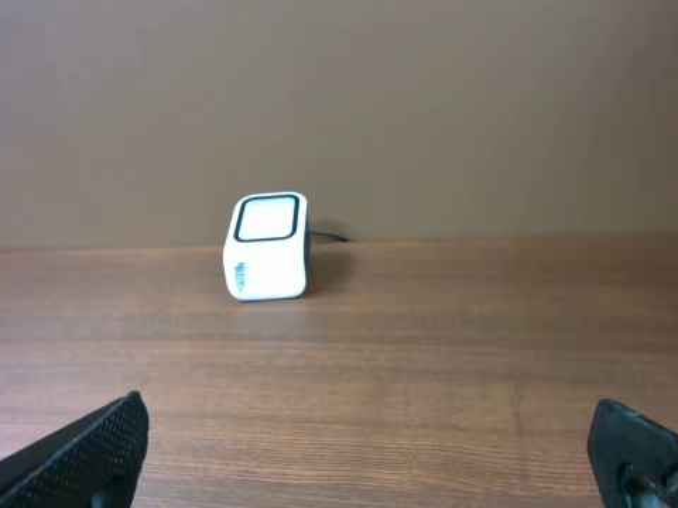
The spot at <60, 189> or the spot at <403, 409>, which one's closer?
the spot at <403, 409>

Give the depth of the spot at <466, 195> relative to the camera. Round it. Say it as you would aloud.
twenty-three inches

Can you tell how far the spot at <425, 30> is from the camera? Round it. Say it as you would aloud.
twenty inches

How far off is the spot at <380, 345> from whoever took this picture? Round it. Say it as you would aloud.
seventeen inches

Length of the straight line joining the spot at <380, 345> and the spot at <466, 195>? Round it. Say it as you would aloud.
eleven inches

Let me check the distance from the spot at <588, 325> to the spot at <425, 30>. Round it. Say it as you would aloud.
fourteen inches

